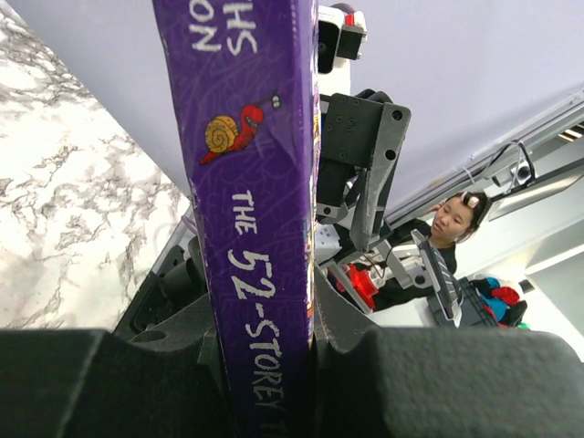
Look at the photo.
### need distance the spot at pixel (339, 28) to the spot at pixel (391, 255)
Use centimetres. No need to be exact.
approximately 65 centimetres

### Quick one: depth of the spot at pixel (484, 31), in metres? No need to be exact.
approximately 0.64 metres

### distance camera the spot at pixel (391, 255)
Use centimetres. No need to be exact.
approximately 84 centimetres

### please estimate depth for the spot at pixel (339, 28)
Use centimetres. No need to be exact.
approximately 26 centimetres

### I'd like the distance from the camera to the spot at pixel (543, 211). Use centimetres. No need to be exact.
approximately 278 centimetres

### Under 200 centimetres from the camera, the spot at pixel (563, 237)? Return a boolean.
false

